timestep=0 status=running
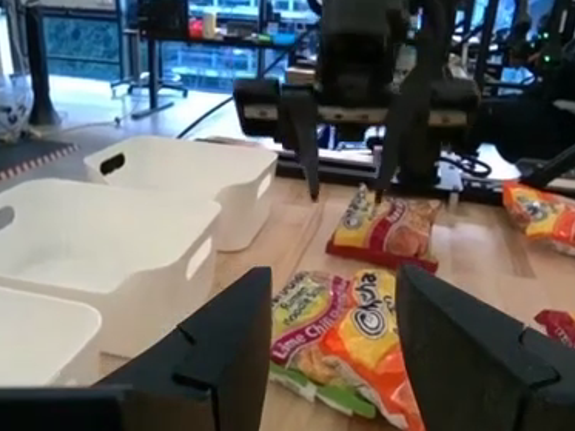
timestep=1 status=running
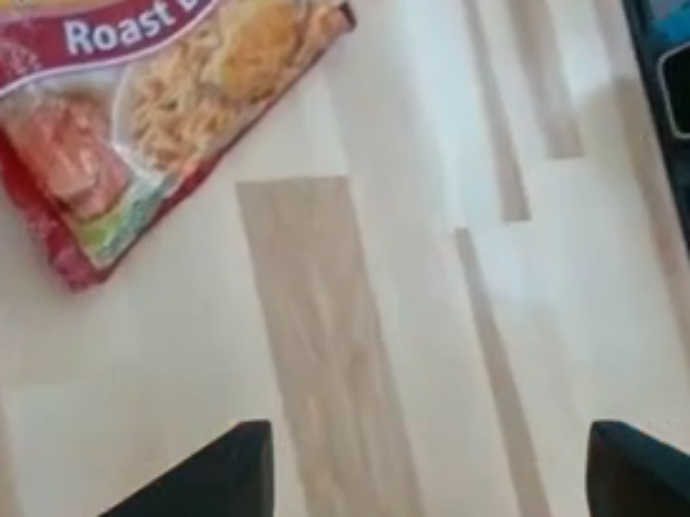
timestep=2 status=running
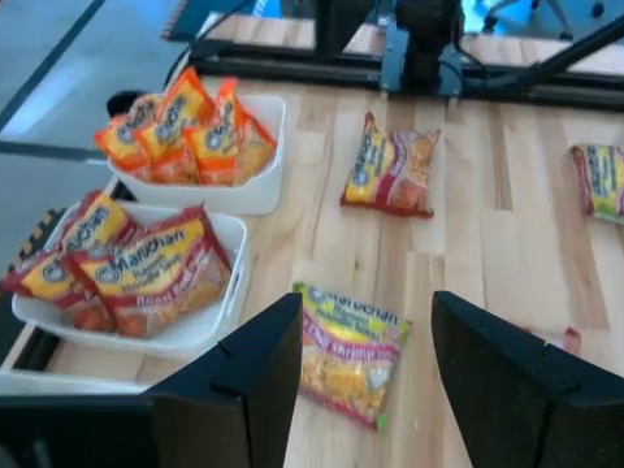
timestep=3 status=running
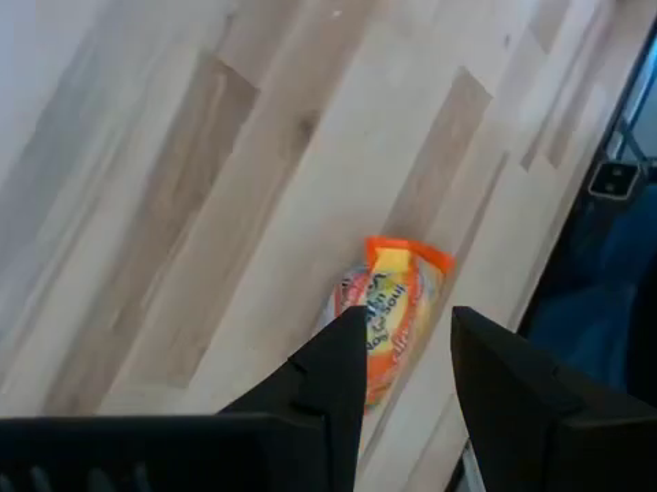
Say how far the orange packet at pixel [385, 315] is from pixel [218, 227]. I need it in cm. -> 13.0cm
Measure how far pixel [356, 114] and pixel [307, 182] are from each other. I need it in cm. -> 6.1cm
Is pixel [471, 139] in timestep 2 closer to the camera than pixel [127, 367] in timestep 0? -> no
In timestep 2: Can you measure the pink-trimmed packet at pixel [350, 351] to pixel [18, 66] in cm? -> 250.8cm
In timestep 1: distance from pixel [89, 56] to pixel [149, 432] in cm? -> 11.3cm
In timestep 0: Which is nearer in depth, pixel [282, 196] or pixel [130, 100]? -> pixel [282, 196]
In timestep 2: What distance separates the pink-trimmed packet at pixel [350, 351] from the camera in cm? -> 40.5cm
